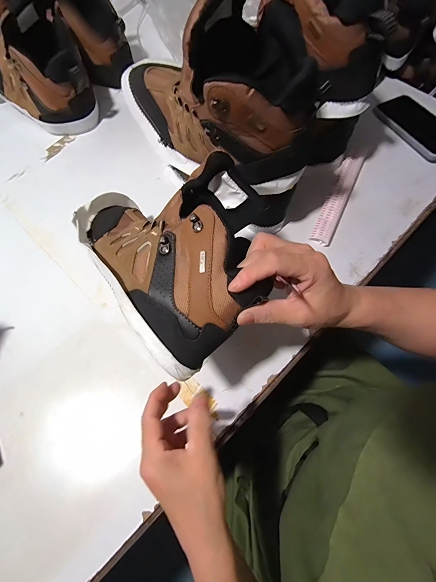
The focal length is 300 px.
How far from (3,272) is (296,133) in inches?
18.03

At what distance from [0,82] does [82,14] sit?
0.212 meters

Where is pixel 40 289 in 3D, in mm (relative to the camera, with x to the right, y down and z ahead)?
(-271, 0, 441)

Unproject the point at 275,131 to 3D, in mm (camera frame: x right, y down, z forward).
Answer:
(59, -167, 330)

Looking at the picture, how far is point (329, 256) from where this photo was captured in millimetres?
472

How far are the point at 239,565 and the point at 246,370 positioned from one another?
202mm

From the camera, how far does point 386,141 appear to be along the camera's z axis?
0.583 m

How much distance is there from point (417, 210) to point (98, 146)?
57.2cm

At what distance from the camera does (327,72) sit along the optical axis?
15.94 inches

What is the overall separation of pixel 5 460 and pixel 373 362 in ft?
1.966

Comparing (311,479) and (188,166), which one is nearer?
(311,479)

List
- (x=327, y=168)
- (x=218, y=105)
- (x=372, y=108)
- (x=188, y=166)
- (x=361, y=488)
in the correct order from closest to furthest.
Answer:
(x=361, y=488)
(x=218, y=105)
(x=188, y=166)
(x=327, y=168)
(x=372, y=108)

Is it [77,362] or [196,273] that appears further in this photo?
[77,362]

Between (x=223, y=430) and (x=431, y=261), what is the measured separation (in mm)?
2070

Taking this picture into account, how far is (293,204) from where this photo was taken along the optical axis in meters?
0.497

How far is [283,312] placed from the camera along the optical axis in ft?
0.856

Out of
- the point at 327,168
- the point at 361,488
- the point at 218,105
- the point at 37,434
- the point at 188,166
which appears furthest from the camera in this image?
the point at 327,168

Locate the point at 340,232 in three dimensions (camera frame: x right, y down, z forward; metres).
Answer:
(0.191, -0.091, 0.492)

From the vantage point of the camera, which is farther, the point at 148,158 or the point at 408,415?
the point at 148,158

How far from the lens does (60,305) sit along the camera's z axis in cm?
43.2

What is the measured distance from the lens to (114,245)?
1.071ft

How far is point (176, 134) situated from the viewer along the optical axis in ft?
1.336

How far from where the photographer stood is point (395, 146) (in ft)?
1.899
